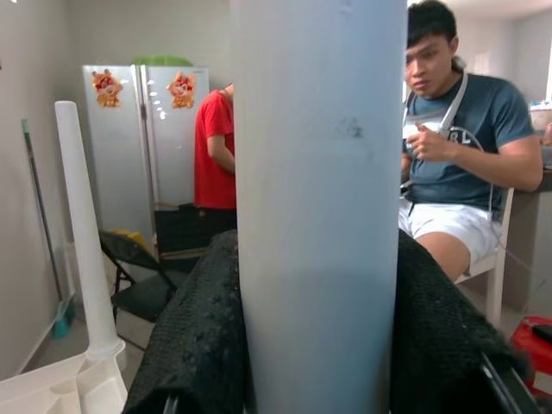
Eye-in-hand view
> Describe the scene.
A pale cylindrical post fills the middle of the view, held between two dark, textured gripper fingers. Behind it, a person in a red shirt stands near a fridge, and a man in a dark T-shirt and white shorts sits on the right. A white piece with an upright post, a dark chair and a broom-like tool are on the left.
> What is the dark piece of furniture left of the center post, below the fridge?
A black folding chair
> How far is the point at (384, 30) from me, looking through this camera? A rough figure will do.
Somewhere near 2 inches.
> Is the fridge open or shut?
The fridge doors are shut.
